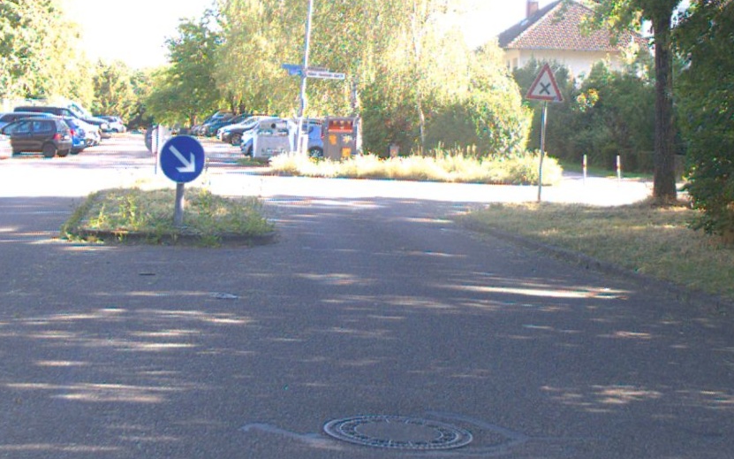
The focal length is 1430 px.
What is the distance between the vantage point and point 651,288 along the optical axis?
594 inches

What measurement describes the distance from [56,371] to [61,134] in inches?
1850

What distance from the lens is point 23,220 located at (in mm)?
21589

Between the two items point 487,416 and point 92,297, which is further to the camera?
point 92,297

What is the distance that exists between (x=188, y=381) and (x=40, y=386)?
0.87m

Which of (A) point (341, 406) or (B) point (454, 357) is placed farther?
(B) point (454, 357)

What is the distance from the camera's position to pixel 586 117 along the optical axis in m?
62.7

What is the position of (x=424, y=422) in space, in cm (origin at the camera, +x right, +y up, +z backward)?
(31, -98, -773)

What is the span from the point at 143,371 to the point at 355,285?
5091 mm

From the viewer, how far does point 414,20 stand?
51.0 meters

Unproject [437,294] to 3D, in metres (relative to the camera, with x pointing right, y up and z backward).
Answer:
(0.65, -0.57, -13.23)

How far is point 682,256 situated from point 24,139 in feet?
115

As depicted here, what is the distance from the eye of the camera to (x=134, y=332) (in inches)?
410

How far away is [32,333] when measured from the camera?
33.7 feet

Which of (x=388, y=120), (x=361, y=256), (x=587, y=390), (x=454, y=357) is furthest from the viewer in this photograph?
(x=388, y=120)

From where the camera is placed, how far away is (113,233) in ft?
58.1

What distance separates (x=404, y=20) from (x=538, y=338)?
40.1 m

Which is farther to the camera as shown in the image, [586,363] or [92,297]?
[92,297]

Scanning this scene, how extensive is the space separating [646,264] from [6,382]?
372 inches

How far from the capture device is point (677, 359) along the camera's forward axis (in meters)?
10.2

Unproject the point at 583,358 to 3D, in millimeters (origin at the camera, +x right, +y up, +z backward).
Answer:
(1494, -846, -10033)

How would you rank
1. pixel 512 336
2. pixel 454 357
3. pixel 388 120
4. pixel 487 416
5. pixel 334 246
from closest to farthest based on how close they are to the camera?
pixel 487 416, pixel 454 357, pixel 512 336, pixel 334 246, pixel 388 120

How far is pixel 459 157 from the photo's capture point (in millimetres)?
47325
